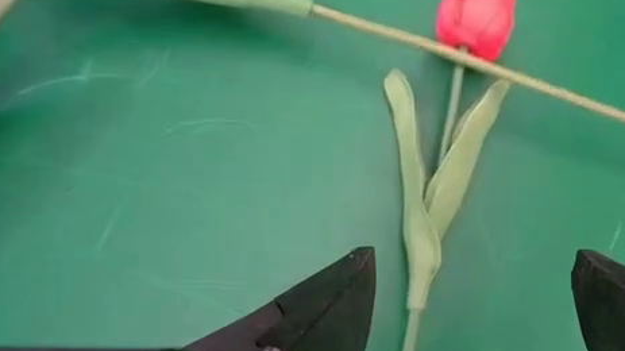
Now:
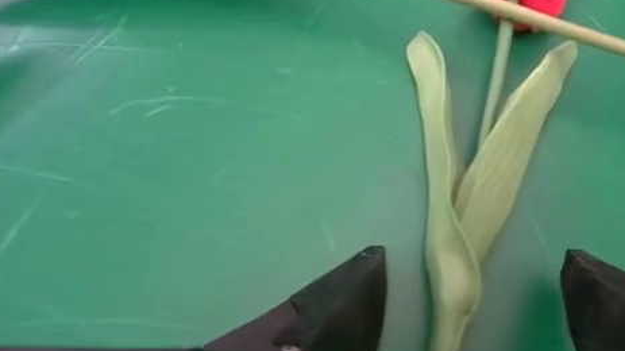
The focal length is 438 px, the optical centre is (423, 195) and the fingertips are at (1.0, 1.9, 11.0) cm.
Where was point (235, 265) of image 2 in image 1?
[272, 250]
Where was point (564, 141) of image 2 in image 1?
[500, 153]
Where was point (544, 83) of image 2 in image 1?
[486, 111]
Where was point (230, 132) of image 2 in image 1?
[256, 148]
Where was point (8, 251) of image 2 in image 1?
[110, 239]
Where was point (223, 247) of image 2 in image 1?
[262, 237]
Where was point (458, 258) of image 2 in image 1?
[425, 236]
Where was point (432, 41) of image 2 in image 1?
[403, 77]
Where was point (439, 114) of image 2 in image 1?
[411, 136]
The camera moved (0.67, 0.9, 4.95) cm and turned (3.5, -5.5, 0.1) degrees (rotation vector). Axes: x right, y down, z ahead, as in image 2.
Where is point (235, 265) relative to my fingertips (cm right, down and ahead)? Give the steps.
Same point in image 1: (272, 250)
Lens distortion: small
With the camera's turn undone = (272, 250) rotated by (-3.5, 5.5, -0.1) degrees = (317, 276)
Disparity in x = 317 − 235 = 82 px
Pixels from centre = 317 − 423 = -106 px
Depth = (focal length × move right − pixels from centre × move ahead) / disparity = (438 × 0.67 − (-106) × 4.95) / 82 = (293.46 − (-524.7)) / 82 = 818.16 / 82 = 10.0 cm
Right of the camera = (x − centre x) × depth / focal length = (235 − 423) × 10.0 / 438 = -4.3 cm
Down from the camera = (y − centre y) × depth / focal length = (265 − 195) × 10.0 / 438 = 1.6 cm
Offset = (right, down, depth) − fingertips = (-4.3, 1.6, 10.0) − (1.0, 1.9, 11.0) = (-5.3, -0.3, -1.0) cm
Would closing now pinch that exact spot? no
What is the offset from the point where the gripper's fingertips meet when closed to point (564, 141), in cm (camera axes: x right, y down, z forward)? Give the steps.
Same point in image 1: (500, 153)
Lens distortion: small
With the camera's turn undone = (500, 153) rotated by (-3.5, 5.5, -0.1) degrees = (544, 179)
Disparity in y = 179 − 141 = 38 px
Pixels from centre = 179 − 195 = -16 px
Depth = (focal length × move down − pixels from centre × move ahead) / disparity = (438 × 0.9 − (-16) × 4.95) / 38 = (394.2 − (-79.2)) / 38 = 473.4 / 38 = 12.5 cm
Right of the camera = (x − centre x) × depth / focal length = (564 − 423) × 12.5 / 438 = 4.0 cm
Down from the camera = (y − centre y) × depth / focal length = (141 − 195) × 12.5 / 438 = -1.5 cm
Offset = (right, down, depth) − fingertips = (4.0, -1.5, 12.5) − (1.0, 1.9, 11.0) = (3.0, -3.4, 1.5) cm
Would closing now pinch that exact spot? no
